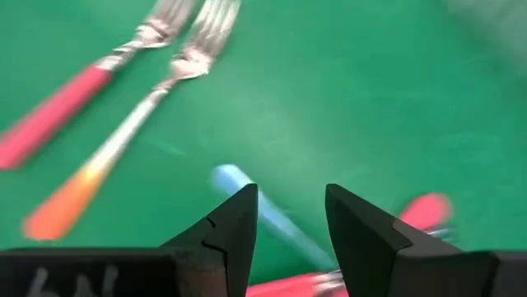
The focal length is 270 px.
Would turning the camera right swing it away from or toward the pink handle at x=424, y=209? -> Toward
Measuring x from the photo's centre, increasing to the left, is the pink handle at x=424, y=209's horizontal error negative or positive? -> Negative
